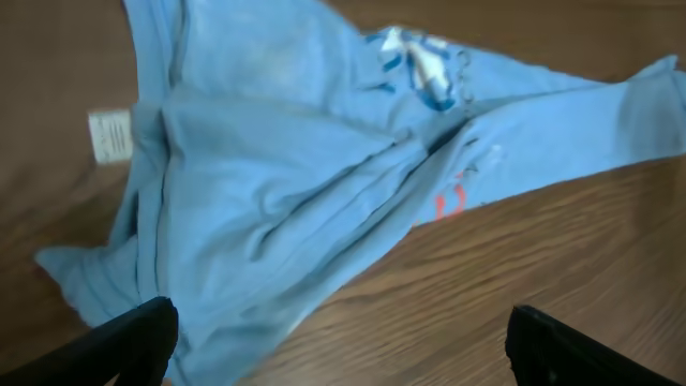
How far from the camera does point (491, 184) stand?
0.31m

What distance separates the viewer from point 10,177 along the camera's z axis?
0.17m

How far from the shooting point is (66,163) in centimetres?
18.1

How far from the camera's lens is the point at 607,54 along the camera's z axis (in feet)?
1.36

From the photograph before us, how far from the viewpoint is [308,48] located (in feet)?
0.81

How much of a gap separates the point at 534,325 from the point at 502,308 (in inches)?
9.77

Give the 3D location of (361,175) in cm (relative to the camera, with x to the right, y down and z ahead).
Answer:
(1.1, -1.2, 22.5)

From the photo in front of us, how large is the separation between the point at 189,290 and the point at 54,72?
0.14m

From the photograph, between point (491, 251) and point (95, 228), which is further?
point (491, 251)

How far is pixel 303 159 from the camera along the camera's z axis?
0.21 m

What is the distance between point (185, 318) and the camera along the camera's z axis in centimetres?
16.8

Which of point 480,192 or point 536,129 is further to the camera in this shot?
point 536,129

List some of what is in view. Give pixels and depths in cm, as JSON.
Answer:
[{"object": "small white label", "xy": [110, 136], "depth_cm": 19.1}, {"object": "T-shirt", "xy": [267, 193], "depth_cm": 19.7}]

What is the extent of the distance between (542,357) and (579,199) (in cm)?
35.0

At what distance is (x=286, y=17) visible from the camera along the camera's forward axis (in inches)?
9.53

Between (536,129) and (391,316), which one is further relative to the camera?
(536,129)

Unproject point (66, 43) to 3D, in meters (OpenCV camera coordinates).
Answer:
(-0.150, -0.081, 0.186)

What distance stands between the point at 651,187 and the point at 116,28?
0.57 meters
